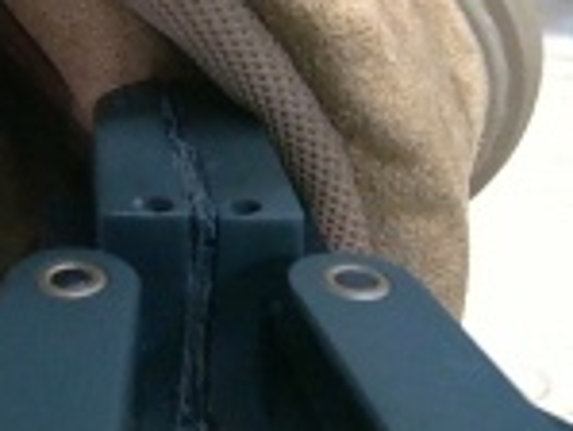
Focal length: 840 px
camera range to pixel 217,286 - 88 mm
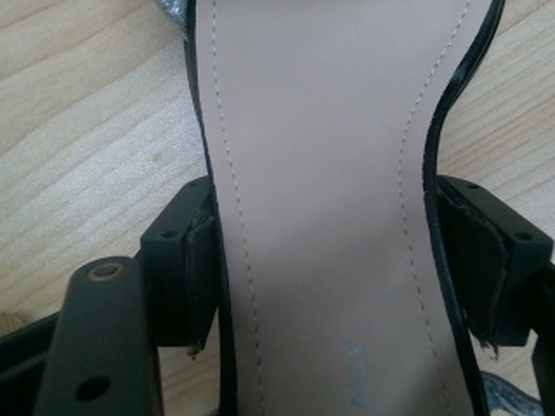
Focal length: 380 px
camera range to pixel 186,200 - 91 mm
